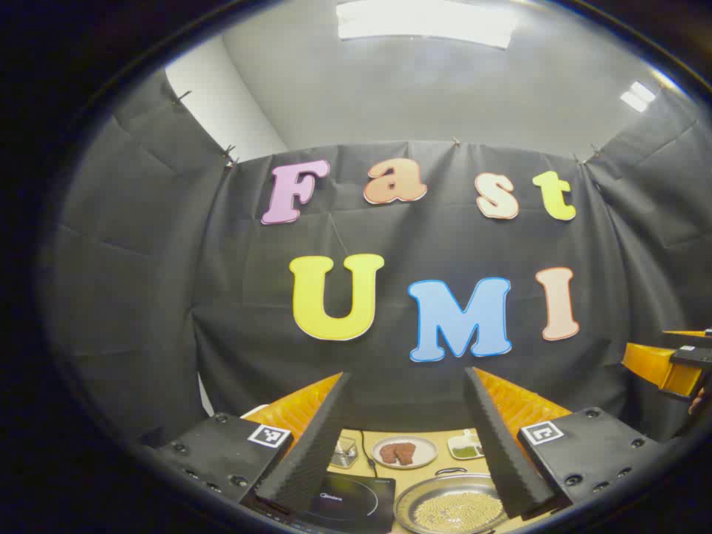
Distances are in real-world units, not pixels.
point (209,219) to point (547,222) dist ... 161.7 centimeters
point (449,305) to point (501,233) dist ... 40.3 centimeters
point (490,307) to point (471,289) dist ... 10.8 centimeters
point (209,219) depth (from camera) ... 103.0 centimeters
